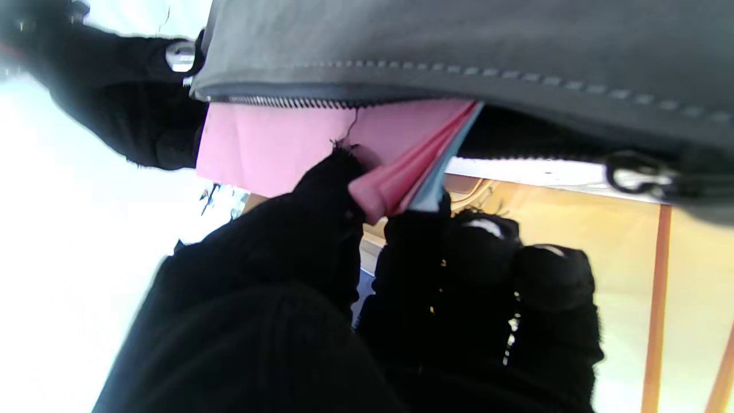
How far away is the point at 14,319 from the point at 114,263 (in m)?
0.27

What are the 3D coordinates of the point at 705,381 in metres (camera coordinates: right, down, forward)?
(0.331, 0.168, 0.297)

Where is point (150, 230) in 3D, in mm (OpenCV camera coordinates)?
(-745, 72, 1080)

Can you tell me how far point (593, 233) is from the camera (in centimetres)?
42.6

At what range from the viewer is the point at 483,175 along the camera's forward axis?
567mm

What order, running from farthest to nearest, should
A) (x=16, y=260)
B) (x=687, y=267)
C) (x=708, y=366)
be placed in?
(x=16, y=260) > (x=687, y=267) > (x=708, y=366)

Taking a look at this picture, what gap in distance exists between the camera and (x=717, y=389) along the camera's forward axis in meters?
0.29

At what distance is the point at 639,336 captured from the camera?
343mm

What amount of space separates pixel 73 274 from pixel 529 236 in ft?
4.10

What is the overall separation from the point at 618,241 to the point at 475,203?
0.707 ft

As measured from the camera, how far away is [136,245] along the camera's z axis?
3.465ft

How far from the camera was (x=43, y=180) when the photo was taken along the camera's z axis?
0.82 metres

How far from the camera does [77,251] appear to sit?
935 millimetres

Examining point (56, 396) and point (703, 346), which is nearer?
point (703, 346)

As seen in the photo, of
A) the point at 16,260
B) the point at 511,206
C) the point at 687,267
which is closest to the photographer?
the point at 687,267

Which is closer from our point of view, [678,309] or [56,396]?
[678,309]

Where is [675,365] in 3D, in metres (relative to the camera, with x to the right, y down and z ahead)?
(0.318, 0.160, 0.314)

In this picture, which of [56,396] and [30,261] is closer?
[30,261]

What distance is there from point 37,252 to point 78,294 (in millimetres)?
186

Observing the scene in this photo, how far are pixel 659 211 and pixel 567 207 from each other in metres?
0.10

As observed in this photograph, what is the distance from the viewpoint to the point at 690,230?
0.36 m

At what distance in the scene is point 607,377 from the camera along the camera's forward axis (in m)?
0.34

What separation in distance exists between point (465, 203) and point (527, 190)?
106mm
